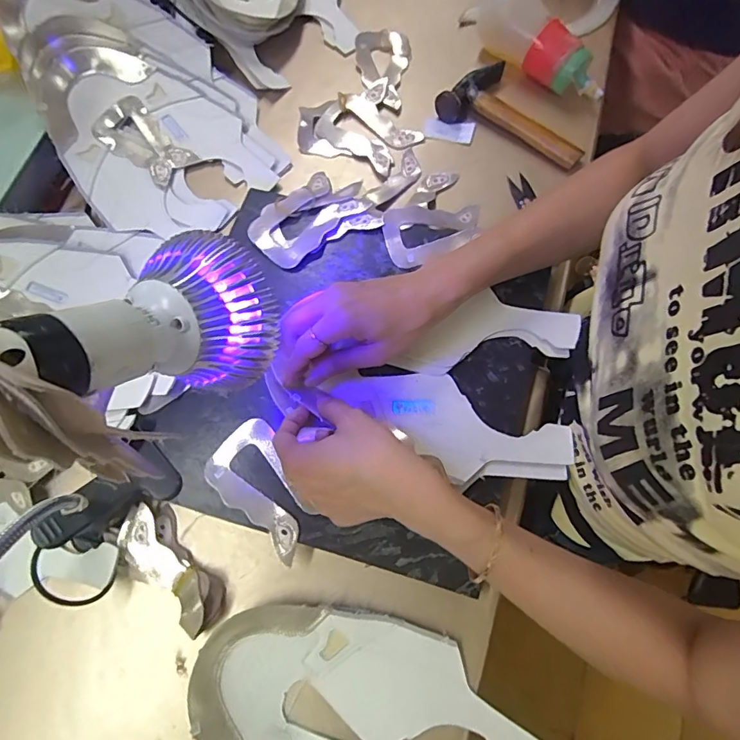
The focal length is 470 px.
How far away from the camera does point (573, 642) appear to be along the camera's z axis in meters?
0.283

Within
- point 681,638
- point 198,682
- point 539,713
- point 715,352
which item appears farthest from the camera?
point 539,713

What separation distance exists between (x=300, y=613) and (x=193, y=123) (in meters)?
0.502

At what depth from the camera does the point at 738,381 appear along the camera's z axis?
186 millimetres

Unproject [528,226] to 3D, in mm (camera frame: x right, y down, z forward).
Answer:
(128, -116, 377)

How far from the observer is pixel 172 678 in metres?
0.363

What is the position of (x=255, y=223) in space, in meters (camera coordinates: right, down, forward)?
(-0.110, -0.142, 0.450)

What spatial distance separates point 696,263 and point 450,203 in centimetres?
29.7

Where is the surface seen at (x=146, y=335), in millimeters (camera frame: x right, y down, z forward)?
(-98, -15, 203)

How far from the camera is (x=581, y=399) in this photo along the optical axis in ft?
1.163

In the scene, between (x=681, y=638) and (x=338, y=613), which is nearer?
(x=681, y=638)

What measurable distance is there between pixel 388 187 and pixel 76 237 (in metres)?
0.318

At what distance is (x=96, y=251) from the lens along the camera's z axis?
46.5cm

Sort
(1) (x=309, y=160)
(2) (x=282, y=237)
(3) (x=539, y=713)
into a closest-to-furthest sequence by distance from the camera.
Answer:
1. (2) (x=282, y=237)
2. (1) (x=309, y=160)
3. (3) (x=539, y=713)

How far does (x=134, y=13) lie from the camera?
488 mm

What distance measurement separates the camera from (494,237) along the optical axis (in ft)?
1.235

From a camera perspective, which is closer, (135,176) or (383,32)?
(135,176)

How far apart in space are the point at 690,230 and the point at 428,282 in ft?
0.568

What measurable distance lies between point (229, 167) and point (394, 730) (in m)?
0.538

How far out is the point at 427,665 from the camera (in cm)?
35.6

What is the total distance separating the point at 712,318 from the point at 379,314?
7.99 inches

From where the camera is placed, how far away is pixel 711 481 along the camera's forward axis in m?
0.186

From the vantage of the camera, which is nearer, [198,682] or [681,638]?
[681,638]
